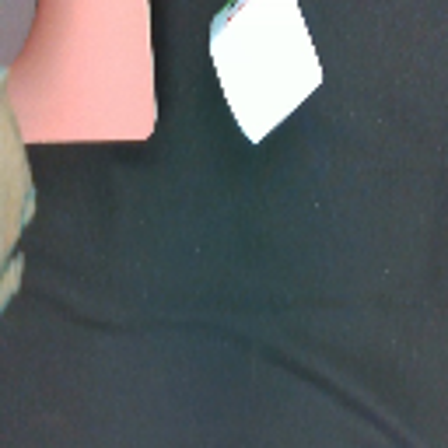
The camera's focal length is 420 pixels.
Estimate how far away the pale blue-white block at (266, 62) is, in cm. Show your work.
Physical size ≈ 4.9 cm
Endpoints: (221, 79), (310, 46)
Size in the image = √((310 - 221)² + (79 - 46)²) = 95 px
Depth = focal length × physical size / size in the image = 420 × 4.9 / 95 = 21.7 cm
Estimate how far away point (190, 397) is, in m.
0.361
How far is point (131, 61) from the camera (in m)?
0.249
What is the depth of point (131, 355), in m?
0.346
